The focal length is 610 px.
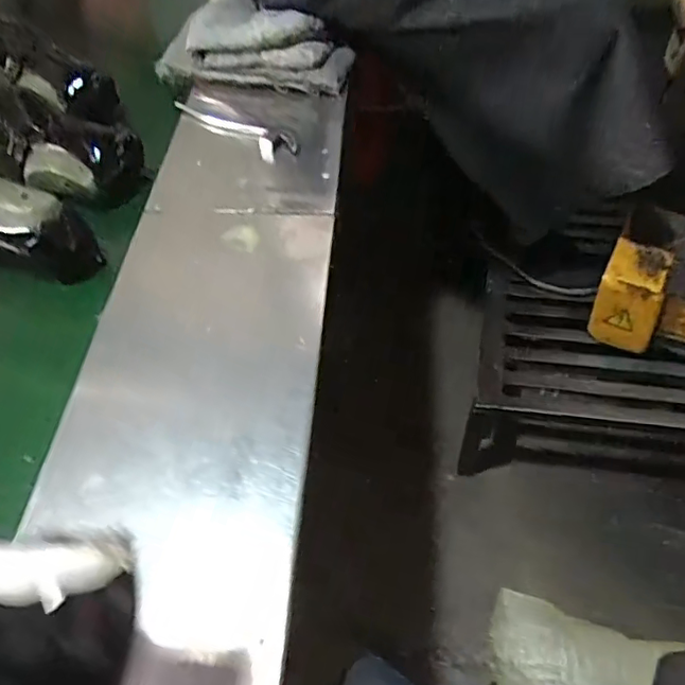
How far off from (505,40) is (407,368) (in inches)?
24.85

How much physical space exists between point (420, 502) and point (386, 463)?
0.339ft

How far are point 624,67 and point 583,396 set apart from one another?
56.8cm

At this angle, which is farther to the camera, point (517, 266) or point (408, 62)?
point (517, 266)

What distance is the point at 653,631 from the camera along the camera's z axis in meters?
1.116

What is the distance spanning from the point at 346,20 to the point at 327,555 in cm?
89.3

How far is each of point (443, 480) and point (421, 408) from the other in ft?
0.518

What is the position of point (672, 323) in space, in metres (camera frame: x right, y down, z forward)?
(0.566, -0.030, 1.068)

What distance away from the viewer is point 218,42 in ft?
2.747

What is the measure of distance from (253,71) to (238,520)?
631mm

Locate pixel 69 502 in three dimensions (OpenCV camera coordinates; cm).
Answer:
(-22.2, 13.0, 48.6)

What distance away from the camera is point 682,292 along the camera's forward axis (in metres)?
1.082

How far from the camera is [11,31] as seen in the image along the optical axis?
859mm

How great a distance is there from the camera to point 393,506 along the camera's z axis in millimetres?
1222

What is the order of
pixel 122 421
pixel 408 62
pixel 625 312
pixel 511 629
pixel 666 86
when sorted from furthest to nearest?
pixel 666 86
pixel 625 312
pixel 408 62
pixel 511 629
pixel 122 421

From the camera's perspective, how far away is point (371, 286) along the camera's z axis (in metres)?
1.302

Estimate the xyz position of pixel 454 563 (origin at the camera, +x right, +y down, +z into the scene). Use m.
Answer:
(0.220, 0.437, 1.188)

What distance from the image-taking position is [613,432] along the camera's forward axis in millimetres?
1237

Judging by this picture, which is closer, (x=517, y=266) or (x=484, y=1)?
(x=484, y=1)

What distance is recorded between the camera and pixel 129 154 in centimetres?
78.5

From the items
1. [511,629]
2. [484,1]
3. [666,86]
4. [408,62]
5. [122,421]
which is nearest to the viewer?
[122,421]

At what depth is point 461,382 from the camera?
131.2 centimetres

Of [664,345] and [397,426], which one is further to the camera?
[397,426]
